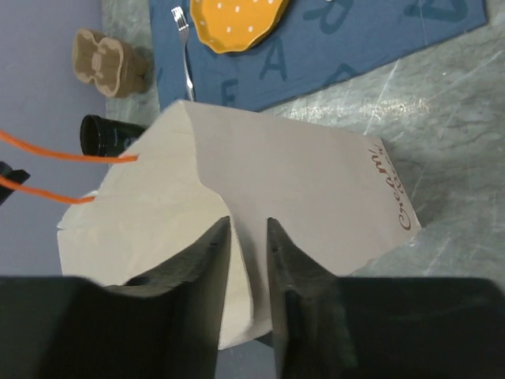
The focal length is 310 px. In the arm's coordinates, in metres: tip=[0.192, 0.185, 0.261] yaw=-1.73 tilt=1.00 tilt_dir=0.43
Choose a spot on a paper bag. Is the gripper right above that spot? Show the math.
Paper bag: at (328, 181)
Going straight down, the gripper lands at: (261, 223)
Error right in the image: about -0.008 m (measured in the arm's xy plane; from this camera angle, the point appears right of the landing spot)
Error up in the image: about 0.016 m
Image right, in the arm's axes = (cos(yaw), sin(yaw)) = (cos(-1.73), sin(-1.73)) = (-0.159, -0.987)
Image up, in the arm's axes = (-sin(yaw), cos(yaw)) = (0.987, -0.159)
Move = error right * image right + error up * image up = -0.008 * (-0.159, -0.987) + 0.016 * (0.987, -0.159) = (0.017, 0.005) m
Target = tip + move = (0.192, 0.185) + (0.017, 0.005) = (0.209, 0.190) m
Distance to move = sqrt(0.017^2 + 0.005^2) = 0.018 m
Lined up (within 0.02 m)? 0.018 < 0.02, so yes
